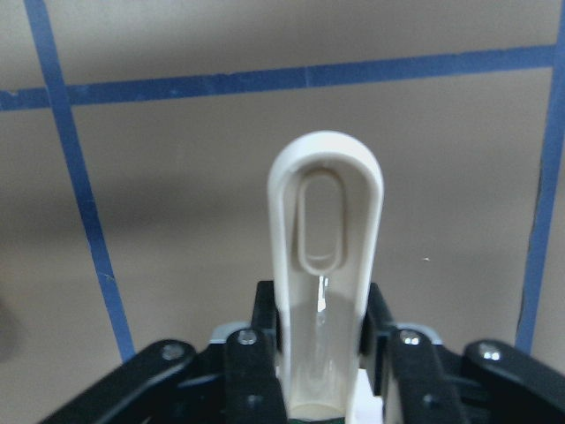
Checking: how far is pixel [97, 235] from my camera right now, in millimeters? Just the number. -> 227
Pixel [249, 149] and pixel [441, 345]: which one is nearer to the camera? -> pixel [441, 345]
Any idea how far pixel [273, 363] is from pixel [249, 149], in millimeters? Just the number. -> 131
